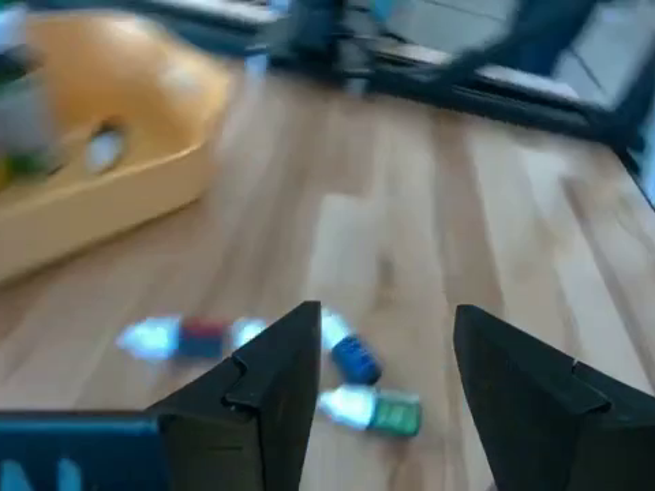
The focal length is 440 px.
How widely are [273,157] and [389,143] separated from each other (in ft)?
0.395

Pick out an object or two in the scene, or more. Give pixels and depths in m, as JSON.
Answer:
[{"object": "tray", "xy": [123, 179], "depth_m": 0.247}]

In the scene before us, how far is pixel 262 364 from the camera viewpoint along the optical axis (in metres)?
0.071

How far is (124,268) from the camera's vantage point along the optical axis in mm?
269

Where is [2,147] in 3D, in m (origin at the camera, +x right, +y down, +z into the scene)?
(-0.195, -0.059, 0.278)

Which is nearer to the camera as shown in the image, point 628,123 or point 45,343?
point 45,343

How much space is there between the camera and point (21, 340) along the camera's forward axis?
0.226m

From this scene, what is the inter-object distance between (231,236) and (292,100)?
22.1 cm

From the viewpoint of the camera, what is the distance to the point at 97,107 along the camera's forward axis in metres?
0.344

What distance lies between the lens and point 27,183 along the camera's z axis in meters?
0.296

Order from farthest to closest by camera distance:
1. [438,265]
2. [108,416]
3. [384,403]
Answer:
[438,265], [384,403], [108,416]

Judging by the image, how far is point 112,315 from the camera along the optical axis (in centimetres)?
24.3

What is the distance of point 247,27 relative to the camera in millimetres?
518

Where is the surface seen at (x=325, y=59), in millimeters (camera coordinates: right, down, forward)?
(-1, -205, 488)

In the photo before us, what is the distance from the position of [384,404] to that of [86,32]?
31.4 centimetres

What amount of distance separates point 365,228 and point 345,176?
0.067m

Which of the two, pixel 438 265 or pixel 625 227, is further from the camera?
pixel 625 227

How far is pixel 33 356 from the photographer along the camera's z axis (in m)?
0.221
